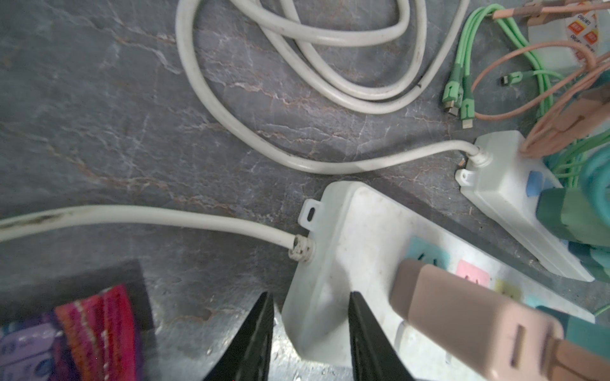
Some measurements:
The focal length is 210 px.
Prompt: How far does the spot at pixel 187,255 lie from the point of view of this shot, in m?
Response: 0.098

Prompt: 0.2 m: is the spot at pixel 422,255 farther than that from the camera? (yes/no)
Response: No

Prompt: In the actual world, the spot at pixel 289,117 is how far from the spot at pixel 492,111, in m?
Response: 0.196

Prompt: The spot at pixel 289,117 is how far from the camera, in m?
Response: 0.119

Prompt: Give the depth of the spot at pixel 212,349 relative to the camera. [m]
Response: 0.102

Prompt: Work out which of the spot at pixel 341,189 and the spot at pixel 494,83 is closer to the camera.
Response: spot at pixel 341,189

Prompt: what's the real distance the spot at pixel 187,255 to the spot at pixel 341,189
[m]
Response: 0.078

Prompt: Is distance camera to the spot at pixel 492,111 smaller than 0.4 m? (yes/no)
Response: Yes

